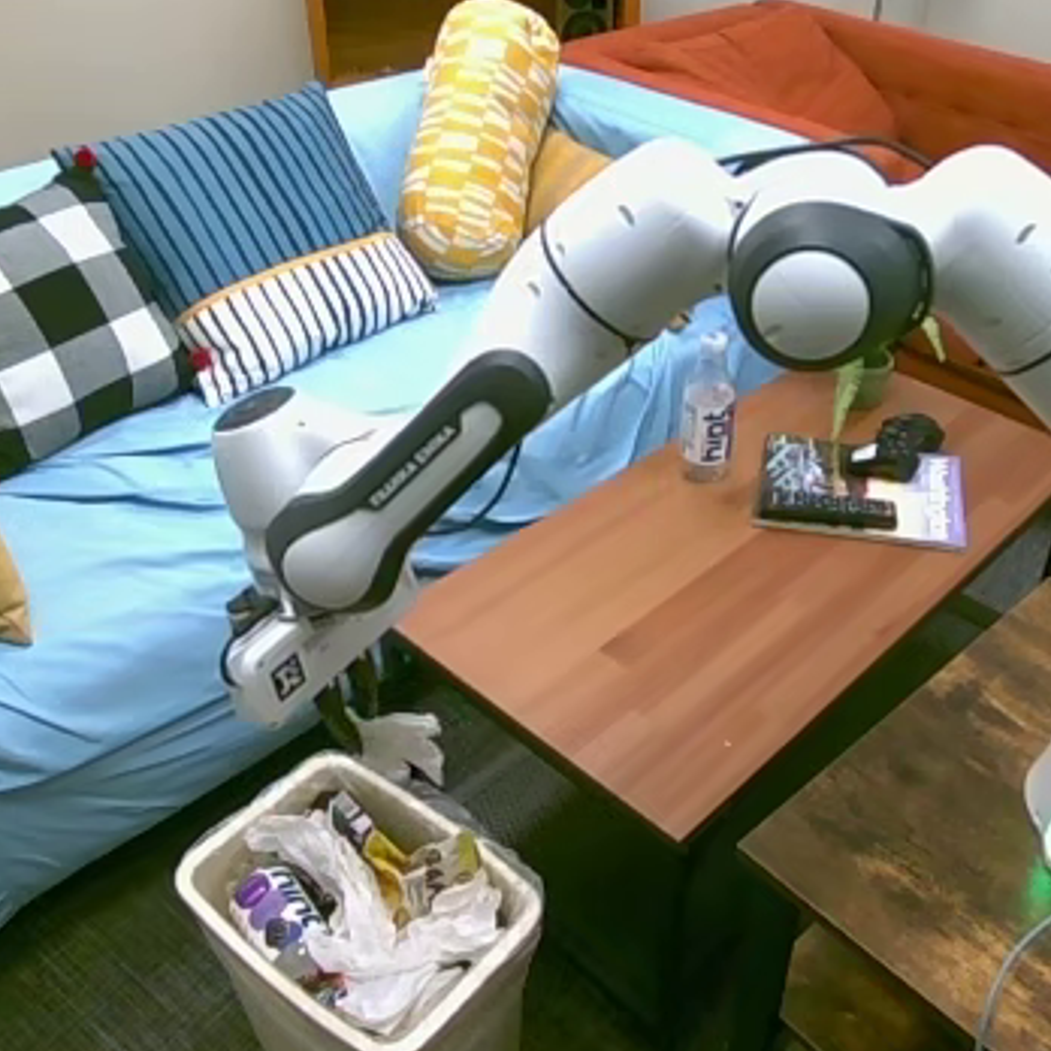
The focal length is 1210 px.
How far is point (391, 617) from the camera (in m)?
1.09
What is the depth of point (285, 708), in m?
0.99
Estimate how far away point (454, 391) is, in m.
0.80
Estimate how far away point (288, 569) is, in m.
0.86
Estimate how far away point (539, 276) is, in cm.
80.4
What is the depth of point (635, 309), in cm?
79.8
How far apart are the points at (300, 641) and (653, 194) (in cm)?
48.3
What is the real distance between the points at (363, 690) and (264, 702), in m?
0.12
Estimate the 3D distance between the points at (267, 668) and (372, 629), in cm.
12.1
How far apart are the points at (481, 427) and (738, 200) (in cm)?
22.4
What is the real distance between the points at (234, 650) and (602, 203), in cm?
46.2
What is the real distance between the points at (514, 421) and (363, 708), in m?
0.40
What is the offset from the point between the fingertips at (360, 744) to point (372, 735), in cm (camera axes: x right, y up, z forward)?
1.2, 1.0, -0.6
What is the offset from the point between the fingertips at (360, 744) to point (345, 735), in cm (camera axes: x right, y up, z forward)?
-0.8, 1.4, -2.6
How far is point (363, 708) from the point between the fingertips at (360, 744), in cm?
4.3
